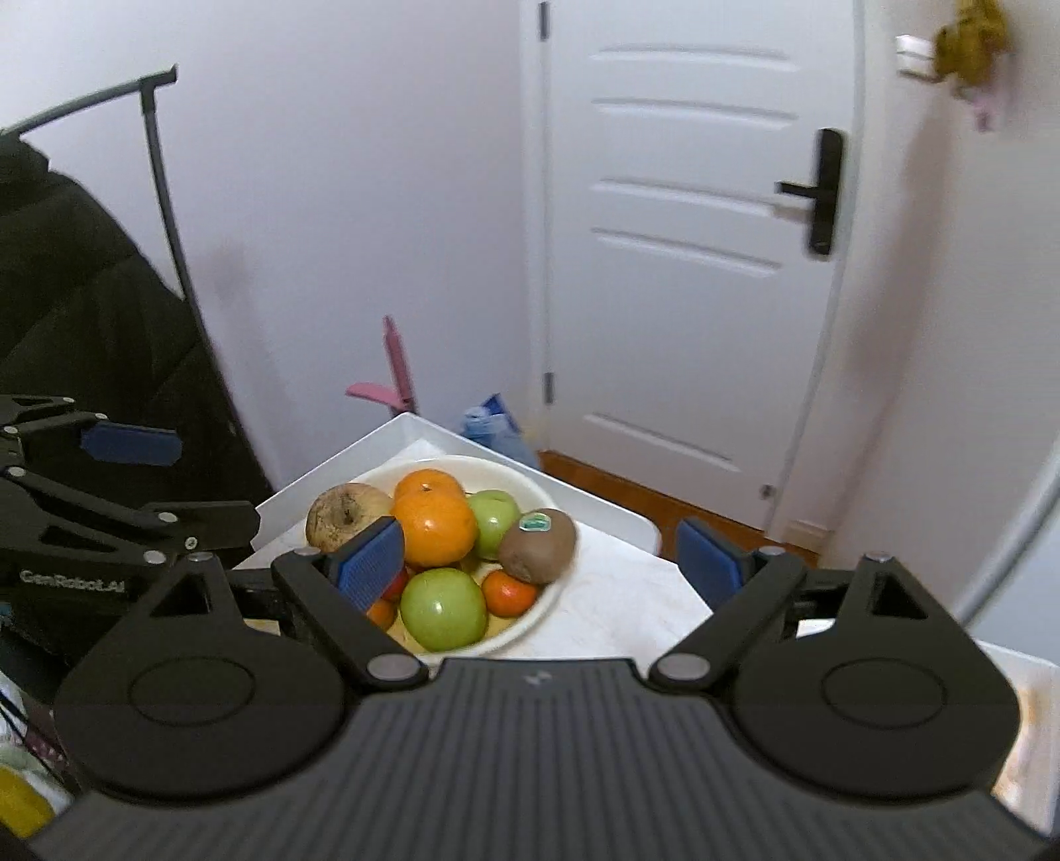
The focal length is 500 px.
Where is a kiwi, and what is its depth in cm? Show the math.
Pixel: (537, 544)
Endpoints: (510, 529), (572, 563)
Apparent size = √((572 - 510)² + (563 - 529)²) = 71 px
Physical size ≈ 4.5 cm
Depth = focal length · physical size / apparent size = 500 · 4.5 / 71 = 31.7 cm
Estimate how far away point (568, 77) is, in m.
1.042
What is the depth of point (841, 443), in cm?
107.5
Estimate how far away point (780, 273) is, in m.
0.993
